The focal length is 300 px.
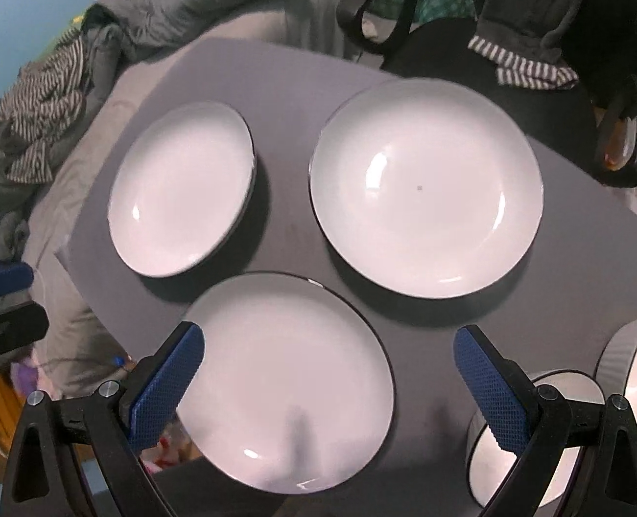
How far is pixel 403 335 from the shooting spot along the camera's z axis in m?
0.20

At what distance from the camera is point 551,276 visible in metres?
0.18

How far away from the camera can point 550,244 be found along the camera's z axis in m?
0.18

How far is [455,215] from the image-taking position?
0.634 feet

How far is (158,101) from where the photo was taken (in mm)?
303

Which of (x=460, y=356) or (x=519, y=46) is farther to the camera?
(x=519, y=46)

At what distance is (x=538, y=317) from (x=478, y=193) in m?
0.10

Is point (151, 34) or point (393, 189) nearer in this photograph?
point (393, 189)

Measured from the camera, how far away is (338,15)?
0.37 metres

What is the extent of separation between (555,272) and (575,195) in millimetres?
70

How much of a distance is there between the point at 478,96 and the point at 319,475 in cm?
29.3

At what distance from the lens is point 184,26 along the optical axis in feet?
1.98

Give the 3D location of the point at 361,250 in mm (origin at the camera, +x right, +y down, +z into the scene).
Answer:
(28, -5, 195)

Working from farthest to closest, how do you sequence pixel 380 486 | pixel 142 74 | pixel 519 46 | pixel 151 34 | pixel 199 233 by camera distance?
pixel 142 74
pixel 151 34
pixel 519 46
pixel 199 233
pixel 380 486

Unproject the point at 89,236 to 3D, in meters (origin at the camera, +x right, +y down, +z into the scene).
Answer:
(-0.284, -0.023, 0.295)

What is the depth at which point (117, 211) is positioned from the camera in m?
0.25

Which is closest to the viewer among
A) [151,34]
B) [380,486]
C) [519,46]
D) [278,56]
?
[380,486]

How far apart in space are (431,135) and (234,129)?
155 mm

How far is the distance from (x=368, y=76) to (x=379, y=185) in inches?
4.87

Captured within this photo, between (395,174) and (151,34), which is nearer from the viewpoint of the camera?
(395,174)

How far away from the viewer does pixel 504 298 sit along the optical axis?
0.607 feet

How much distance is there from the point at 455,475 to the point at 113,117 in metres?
1.07

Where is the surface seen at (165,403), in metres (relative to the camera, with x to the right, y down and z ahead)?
(-0.050, 0.047, 0.081)
